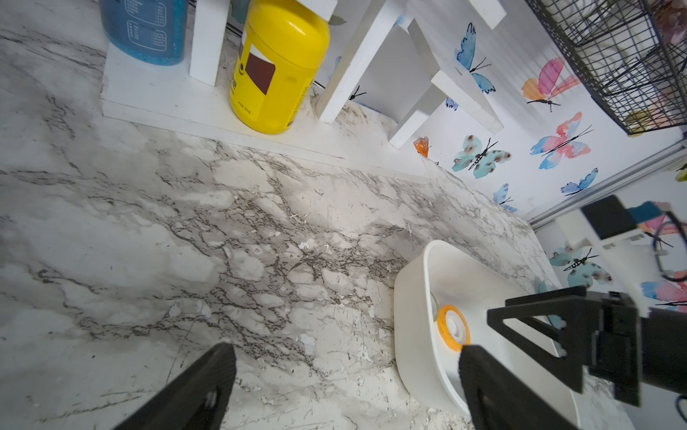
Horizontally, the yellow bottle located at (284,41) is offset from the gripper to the left.
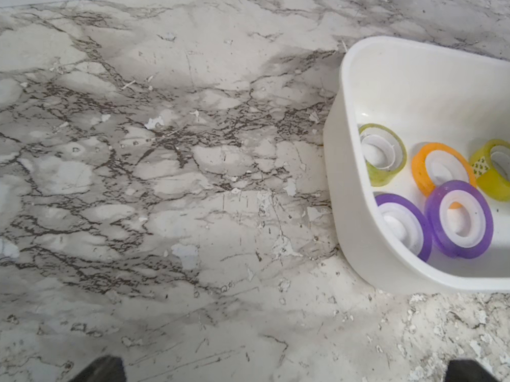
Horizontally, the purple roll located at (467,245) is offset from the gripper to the right.
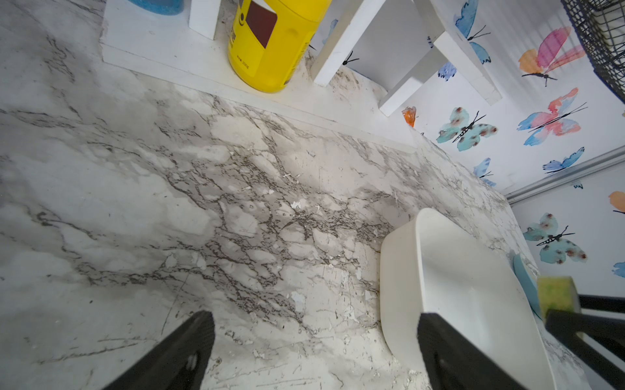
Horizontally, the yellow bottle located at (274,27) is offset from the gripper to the left.
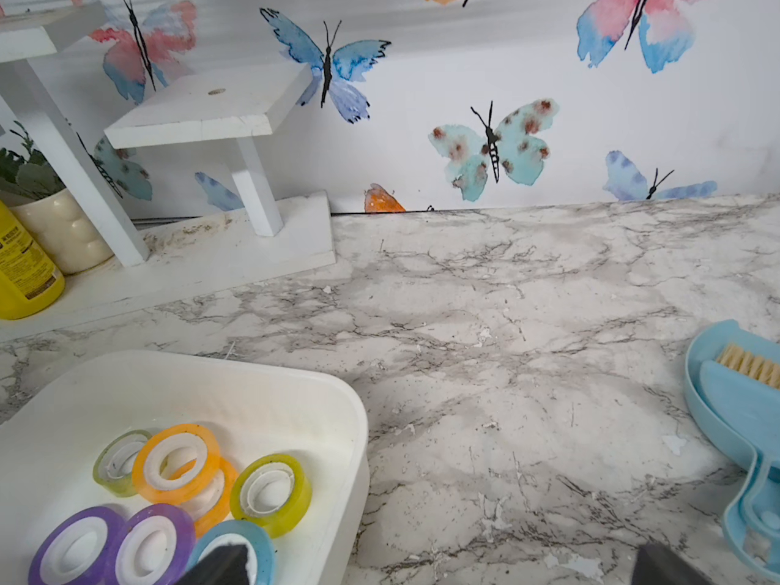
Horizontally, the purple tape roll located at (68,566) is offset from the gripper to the left.
